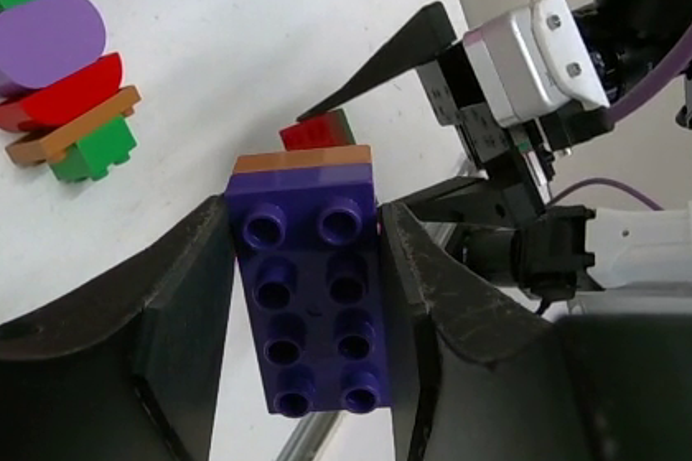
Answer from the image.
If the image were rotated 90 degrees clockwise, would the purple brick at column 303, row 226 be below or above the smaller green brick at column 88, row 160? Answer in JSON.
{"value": "below"}
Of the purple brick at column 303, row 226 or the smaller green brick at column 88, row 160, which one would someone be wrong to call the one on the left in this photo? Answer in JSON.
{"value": "the purple brick"}
